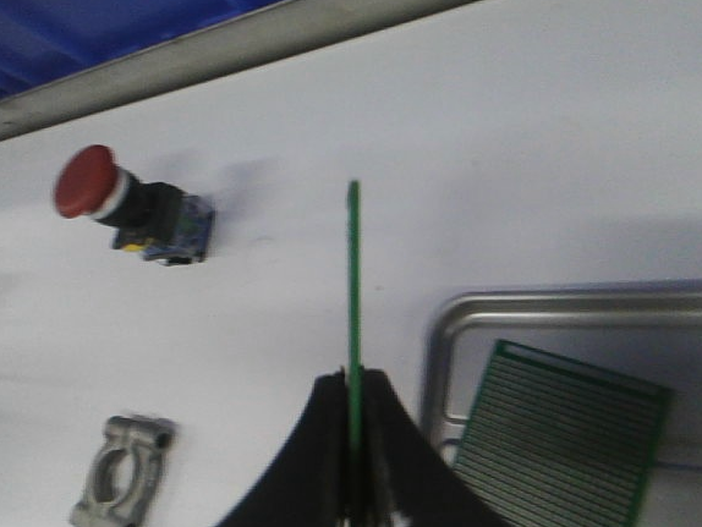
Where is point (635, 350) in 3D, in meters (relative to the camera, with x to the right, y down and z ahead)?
(0.095, 0.029, 0.206)

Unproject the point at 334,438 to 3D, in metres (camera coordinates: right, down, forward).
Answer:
(-0.002, 0.026, 0.088)

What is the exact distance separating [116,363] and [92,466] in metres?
0.056

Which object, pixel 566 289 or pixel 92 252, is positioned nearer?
pixel 566 289

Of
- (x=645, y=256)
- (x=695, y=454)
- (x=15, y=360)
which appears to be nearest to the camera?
(x=695, y=454)

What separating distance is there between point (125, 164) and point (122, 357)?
139 millimetres

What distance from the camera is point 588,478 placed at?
0.197 meters

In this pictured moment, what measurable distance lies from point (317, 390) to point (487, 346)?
0.455ft

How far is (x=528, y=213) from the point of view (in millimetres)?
245

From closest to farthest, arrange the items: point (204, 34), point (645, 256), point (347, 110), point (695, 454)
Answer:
point (695, 454) → point (645, 256) → point (347, 110) → point (204, 34)

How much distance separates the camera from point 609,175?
235 millimetres

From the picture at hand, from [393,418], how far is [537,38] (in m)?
0.235

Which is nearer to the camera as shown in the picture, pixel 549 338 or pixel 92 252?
pixel 549 338

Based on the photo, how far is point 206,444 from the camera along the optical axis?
0.282 meters

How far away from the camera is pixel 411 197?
0.277 meters

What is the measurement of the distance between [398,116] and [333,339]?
0.115 m

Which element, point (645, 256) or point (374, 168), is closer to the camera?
point (645, 256)

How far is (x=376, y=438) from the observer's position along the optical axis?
8.8cm

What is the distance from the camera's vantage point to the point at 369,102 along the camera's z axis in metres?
0.312

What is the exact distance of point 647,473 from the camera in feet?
0.624

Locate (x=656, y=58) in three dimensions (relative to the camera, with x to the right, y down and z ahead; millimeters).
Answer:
(122, -82, 243)

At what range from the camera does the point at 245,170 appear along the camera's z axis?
1.116ft

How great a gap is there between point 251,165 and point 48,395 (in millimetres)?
179
